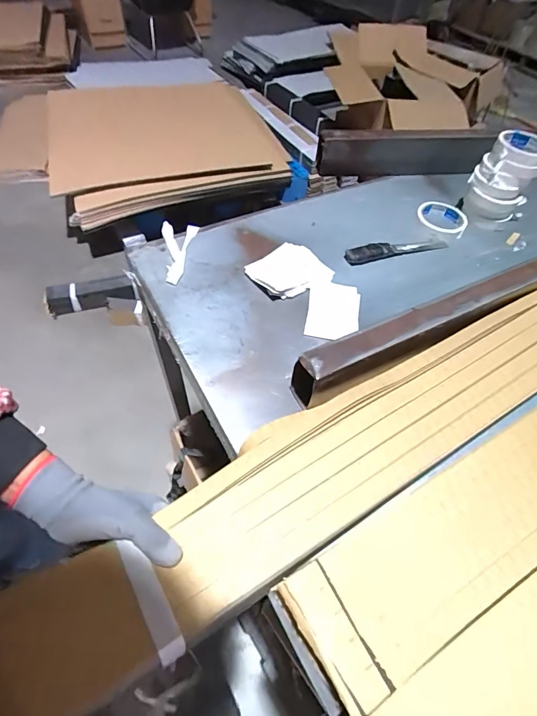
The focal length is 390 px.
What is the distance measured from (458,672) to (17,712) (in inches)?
12.35

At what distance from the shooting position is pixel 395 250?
69.2 centimetres

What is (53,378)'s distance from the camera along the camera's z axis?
1587 millimetres

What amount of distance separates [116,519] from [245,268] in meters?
0.423

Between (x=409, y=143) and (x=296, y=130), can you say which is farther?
(x=296, y=130)

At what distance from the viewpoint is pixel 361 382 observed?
458 mm

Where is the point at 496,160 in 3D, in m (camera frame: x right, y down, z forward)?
(0.407, -0.353, 0.692)

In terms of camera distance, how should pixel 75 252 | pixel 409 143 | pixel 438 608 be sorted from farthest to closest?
pixel 75 252, pixel 409 143, pixel 438 608

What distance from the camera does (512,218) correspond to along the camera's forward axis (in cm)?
76.9

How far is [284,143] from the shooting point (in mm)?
2390

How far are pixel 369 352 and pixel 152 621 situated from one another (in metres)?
0.340

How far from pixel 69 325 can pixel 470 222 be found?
1481mm

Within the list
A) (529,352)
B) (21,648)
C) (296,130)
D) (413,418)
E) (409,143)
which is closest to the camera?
(21,648)

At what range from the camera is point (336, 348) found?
1.504 ft

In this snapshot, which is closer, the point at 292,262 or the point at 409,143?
the point at 292,262

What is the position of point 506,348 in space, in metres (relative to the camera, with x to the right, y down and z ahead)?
(0.306, -0.012, 0.498)

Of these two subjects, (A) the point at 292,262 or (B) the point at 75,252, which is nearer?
(A) the point at 292,262

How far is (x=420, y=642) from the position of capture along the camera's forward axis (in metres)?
0.305

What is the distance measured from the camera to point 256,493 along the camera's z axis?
1.221 ft

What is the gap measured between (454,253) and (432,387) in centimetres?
37.4

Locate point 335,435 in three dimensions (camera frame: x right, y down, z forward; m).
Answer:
(0.071, 0.082, 0.410)

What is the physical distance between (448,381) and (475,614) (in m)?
0.238

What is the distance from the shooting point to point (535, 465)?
0.388 m
